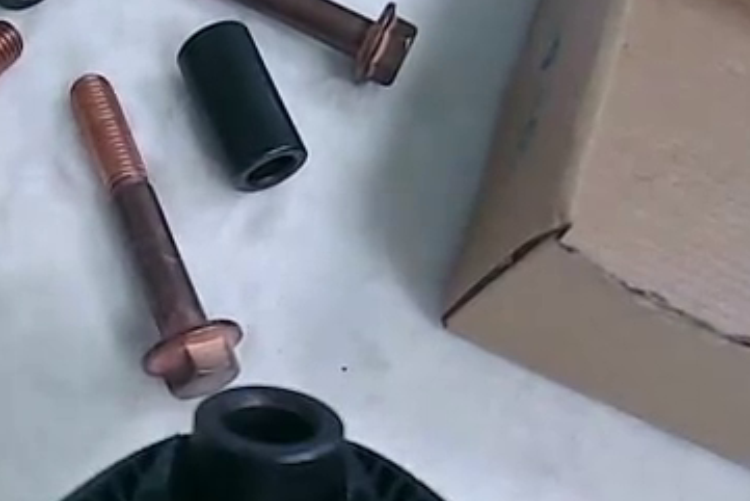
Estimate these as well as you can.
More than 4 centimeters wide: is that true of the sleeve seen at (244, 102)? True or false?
False
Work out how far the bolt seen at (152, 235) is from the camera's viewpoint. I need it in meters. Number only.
0.194
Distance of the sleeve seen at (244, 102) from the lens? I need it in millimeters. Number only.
203
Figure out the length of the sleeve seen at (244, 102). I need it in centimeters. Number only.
3.7
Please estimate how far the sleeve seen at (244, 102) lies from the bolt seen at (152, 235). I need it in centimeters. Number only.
3.6
